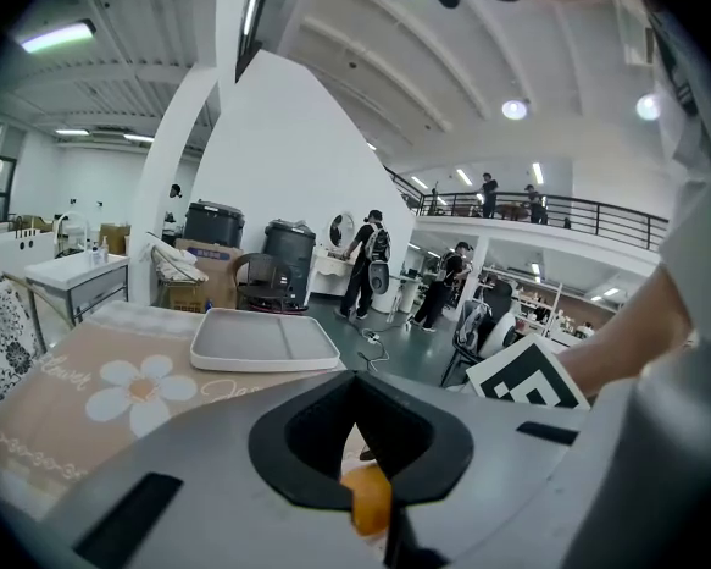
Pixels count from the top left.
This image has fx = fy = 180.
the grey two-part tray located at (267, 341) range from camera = 0.38 m
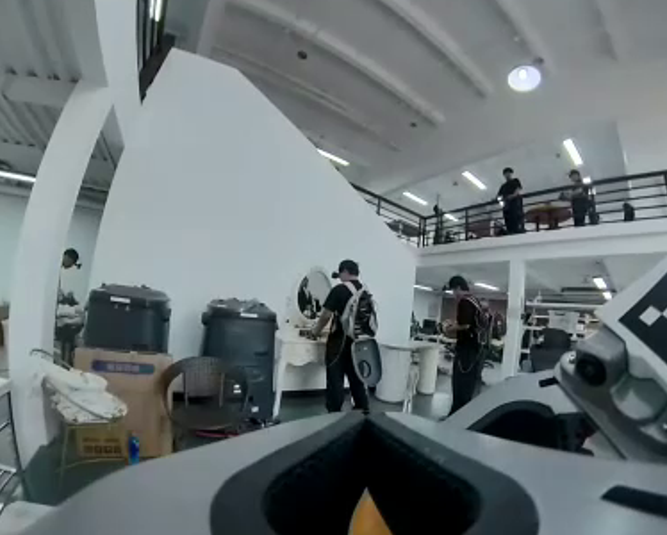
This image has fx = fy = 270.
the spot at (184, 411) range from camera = 1.36 m
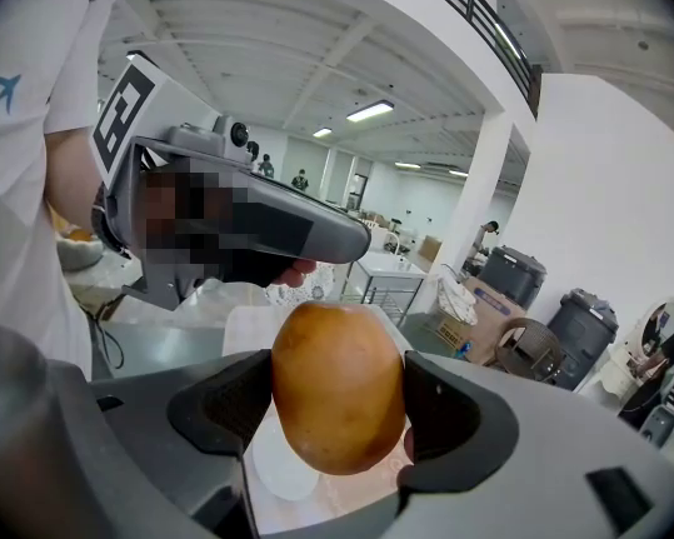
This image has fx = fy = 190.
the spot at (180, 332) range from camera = 1.11 m
